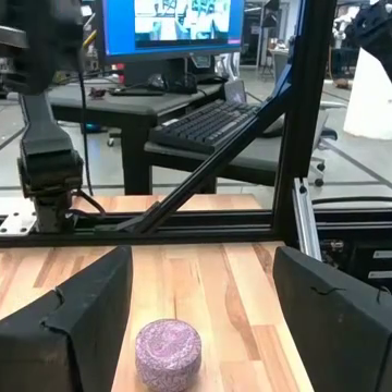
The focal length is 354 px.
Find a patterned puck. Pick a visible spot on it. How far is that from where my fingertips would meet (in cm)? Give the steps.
Where the fingertips would meet: pixel (205, 260), depth ≈ 11.0 cm
Patterned puck: pixel (169, 351), depth ≈ 31.3 cm
Forward = object depth − fingertip depth = 31.3 − 11.0 = 20.3 cm
Right of the fingertips ≈ -1.3 cm
Down from the fingertips ≈ 11.6 cm
Straight-line distance = √(forward² + right² + down²) = √(20.3² + (-1.3)² + 11.6²) = 23.4 cm
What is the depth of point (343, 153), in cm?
336.5
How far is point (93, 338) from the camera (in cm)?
7.0
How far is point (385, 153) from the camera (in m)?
3.411
